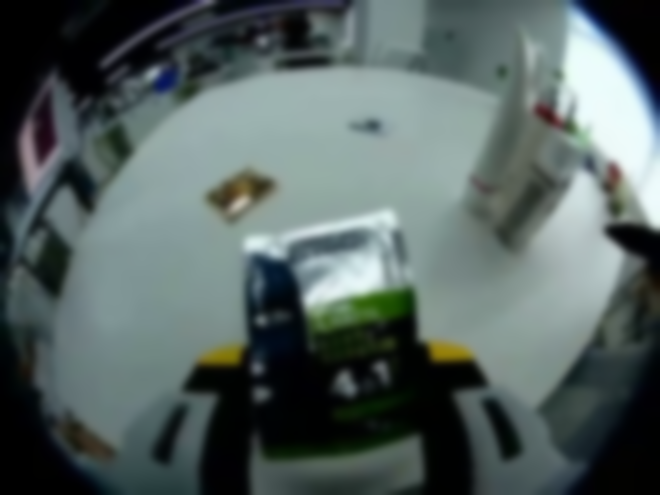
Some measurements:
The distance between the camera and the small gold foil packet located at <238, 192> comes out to 20.5 cm.
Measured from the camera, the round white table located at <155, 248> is 16.5 cm away.
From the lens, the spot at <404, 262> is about 15.4 cm away.
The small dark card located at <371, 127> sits 29.1 cm from the camera.
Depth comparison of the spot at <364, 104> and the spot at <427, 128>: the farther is the spot at <364, 104>.
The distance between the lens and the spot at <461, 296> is 13.7 cm.
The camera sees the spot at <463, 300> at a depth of 13.5 cm.
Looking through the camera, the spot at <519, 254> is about 15.7 cm away.
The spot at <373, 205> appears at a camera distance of 19.0 cm.
